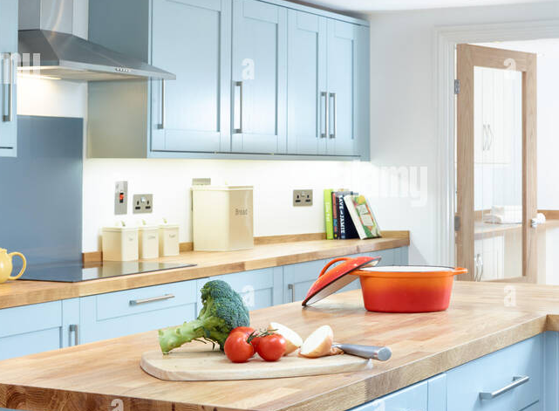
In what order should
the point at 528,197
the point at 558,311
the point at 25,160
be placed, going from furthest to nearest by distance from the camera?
the point at 528,197 > the point at 25,160 > the point at 558,311

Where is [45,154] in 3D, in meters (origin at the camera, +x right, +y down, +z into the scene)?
(-0.98, -0.21, 4.25)

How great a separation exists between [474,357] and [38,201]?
2.61 metres

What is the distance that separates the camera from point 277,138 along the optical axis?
505 centimetres

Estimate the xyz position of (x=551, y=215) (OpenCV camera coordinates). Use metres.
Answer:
(2.00, 0.08, 7.01)

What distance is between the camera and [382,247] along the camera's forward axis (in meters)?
5.52

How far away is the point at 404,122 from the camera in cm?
573

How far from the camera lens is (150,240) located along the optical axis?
4.53 m

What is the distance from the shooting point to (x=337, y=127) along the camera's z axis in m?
5.54

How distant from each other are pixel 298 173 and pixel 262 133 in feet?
2.70

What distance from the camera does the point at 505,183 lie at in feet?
18.8

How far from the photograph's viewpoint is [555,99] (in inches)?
277

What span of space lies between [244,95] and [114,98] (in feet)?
2.37

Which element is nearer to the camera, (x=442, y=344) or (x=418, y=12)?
(x=442, y=344)

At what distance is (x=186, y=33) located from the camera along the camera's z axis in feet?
14.6

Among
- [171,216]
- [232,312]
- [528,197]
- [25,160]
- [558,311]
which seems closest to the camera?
[232,312]

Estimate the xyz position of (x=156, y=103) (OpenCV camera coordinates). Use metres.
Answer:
(-0.53, -0.44, 4.29)

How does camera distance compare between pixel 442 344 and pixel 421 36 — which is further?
pixel 421 36

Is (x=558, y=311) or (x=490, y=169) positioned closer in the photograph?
(x=558, y=311)

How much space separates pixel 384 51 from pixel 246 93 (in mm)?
1291

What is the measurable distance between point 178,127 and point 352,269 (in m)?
2.11

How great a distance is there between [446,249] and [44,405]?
4.18m

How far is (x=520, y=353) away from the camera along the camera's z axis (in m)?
2.34
